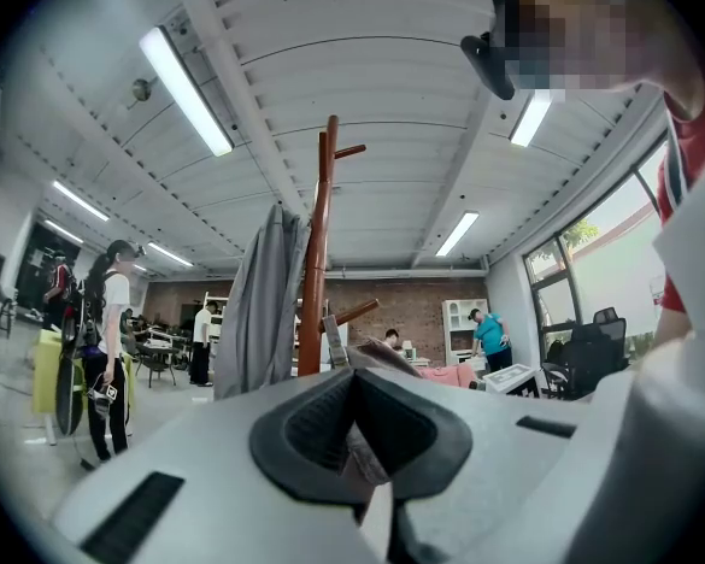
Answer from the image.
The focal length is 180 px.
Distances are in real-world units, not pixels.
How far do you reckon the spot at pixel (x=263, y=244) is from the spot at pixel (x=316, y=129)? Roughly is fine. 1.8 m
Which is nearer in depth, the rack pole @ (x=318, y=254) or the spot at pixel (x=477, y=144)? the rack pole @ (x=318, y=254)
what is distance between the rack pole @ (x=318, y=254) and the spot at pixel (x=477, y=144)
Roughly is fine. 1.9 m
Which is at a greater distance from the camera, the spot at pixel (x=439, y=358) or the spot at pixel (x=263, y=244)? the spot at pixel (x=439, y=358)
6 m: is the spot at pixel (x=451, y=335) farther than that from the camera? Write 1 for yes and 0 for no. 0
